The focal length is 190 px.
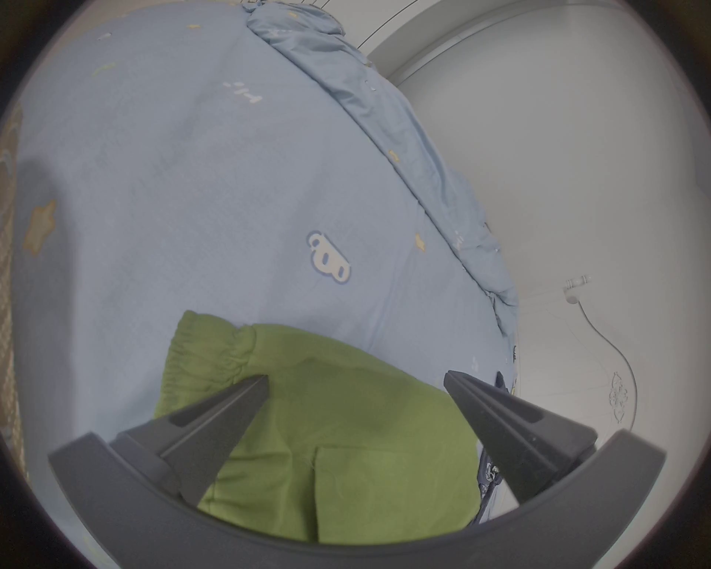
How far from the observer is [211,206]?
107 mm

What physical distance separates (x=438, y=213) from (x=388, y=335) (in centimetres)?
31.9

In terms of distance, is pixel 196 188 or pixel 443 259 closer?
pixel 196 188

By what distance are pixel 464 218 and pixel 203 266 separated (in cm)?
50.9

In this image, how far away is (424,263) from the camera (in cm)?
29.9

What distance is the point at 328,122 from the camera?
0.744 ft

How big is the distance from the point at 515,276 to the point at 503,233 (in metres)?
0.368

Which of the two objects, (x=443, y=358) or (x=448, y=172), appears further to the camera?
(x=448, y=172)

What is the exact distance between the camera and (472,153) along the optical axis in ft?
3.195

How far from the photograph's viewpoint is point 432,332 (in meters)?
0.263

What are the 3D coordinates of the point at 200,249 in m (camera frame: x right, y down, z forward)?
(-0.097, -0.022, 0.098)

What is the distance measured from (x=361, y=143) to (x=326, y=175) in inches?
5.60

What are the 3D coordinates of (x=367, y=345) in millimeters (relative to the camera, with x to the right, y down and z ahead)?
(11, 57, 173)

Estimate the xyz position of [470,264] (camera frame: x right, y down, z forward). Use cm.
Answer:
(30.5, -5.2, 46.0)

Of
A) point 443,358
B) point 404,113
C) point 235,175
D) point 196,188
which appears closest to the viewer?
point 196,188

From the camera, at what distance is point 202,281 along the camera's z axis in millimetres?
96

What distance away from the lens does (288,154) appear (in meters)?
0.164

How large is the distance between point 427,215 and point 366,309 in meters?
0.292

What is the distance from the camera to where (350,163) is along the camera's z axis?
0.232 m

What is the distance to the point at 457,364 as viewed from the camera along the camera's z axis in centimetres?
30.3

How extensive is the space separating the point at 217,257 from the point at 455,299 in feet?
1.265

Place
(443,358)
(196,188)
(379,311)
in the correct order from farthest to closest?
(443,358) → (379,311) → (196,188)

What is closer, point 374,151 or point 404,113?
point 374,151
